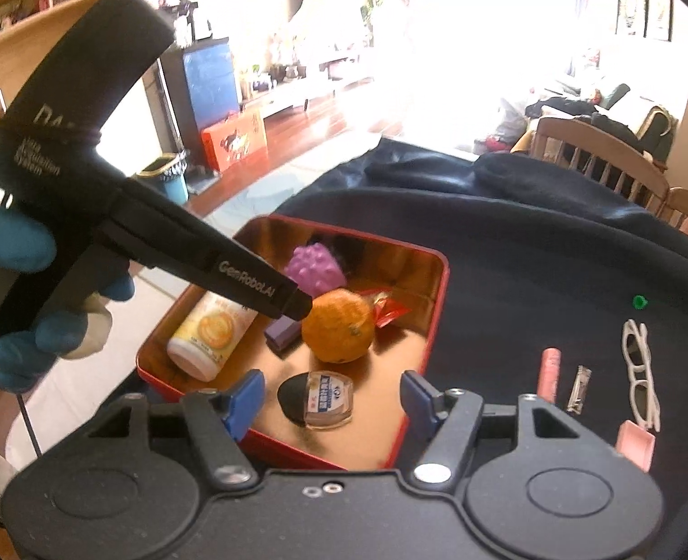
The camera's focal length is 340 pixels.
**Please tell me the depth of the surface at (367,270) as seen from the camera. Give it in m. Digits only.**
0.31

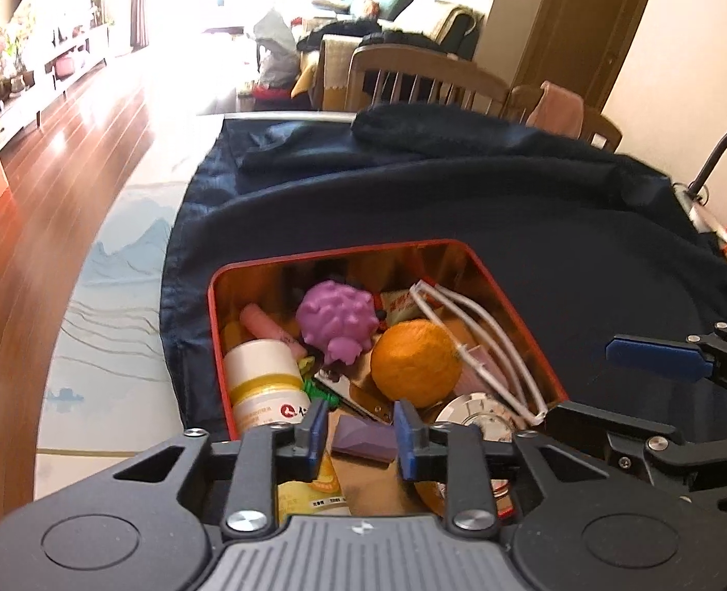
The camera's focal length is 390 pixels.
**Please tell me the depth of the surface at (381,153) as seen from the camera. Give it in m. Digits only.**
0.46

